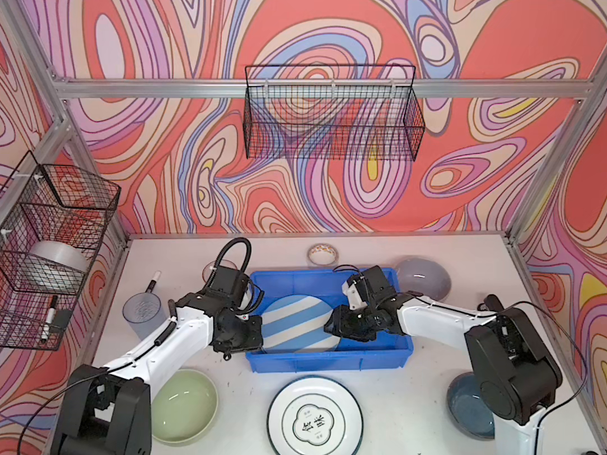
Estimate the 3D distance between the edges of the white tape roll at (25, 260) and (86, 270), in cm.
9.9
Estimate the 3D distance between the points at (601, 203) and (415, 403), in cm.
60.9
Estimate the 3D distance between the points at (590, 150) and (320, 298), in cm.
74.0
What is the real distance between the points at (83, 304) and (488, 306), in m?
1.034
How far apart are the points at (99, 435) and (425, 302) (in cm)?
52.5
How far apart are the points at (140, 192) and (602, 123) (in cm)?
116.6
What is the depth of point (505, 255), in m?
1.214
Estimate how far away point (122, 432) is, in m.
0.445
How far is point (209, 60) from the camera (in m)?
0.904
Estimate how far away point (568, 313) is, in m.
1.037
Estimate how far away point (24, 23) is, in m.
0.805
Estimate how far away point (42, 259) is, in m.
0.702
